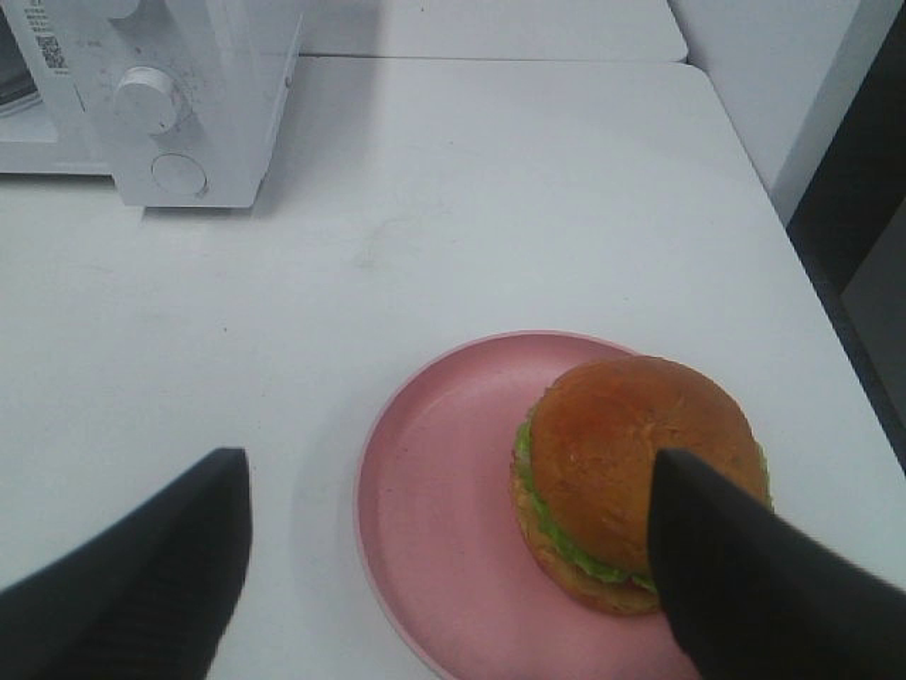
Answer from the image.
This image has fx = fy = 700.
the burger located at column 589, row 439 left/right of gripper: Right.
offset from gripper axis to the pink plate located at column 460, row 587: 0.7 centimeters right, 17.8 centimeters down.
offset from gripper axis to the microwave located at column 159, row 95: 17.0 centimeters left, 4.1 centimeters up.
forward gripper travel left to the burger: 16.2 centimeters.
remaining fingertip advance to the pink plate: 17.5 centimeters.
